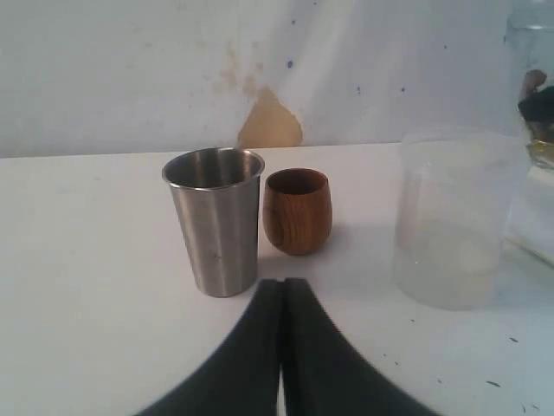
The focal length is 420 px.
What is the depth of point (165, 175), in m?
0.35
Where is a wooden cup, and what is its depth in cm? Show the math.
Pixel: (297, 199)
Edges: (297, 168), (297, 255)
Span in the image = 255 − 168 = 87 px
Actual span ≈ 9.4 cm
Depth = focal length × actual span / span in the image = 420 × 9.4 / 87 = 45.4 cm
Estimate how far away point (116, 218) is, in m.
0.55
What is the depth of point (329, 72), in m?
0.70
